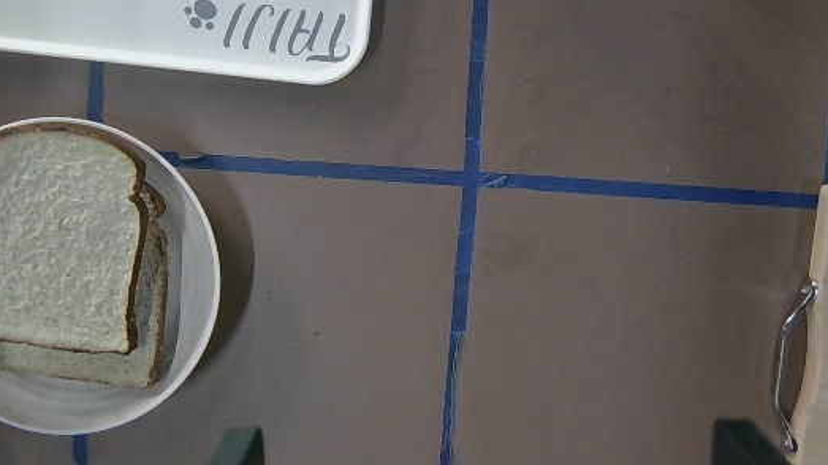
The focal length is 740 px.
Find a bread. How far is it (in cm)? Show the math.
Pixel: (54, 207)
Edge pixels: (40, 345), (62, 126)
Size in pixels = sqrt((62 - 40)**2 + (345 - 126)**2) = 220 px
Physical size ~ 13.4 cm
Depth = focal length * physical size / size in pixels = 740 * 13.4 / 220 = 45.1 cm
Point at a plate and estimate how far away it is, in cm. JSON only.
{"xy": [37, 404], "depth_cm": 46.8}
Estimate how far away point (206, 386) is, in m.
0.483
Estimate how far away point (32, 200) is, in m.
0.430
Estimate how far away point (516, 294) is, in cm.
48.2
